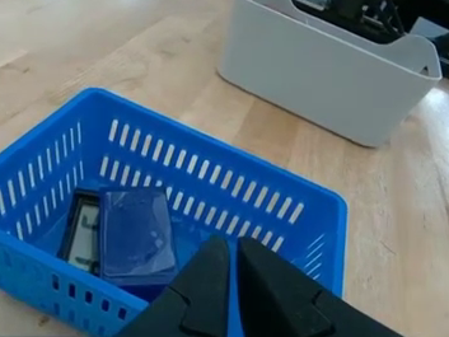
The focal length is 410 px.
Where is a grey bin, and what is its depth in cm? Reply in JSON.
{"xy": [351, 83], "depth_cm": 36.0}
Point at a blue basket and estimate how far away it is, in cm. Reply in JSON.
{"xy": [106, 143], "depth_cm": 24.7}
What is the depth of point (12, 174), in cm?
18.8
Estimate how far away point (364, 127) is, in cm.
37.9
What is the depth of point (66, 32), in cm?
40.7
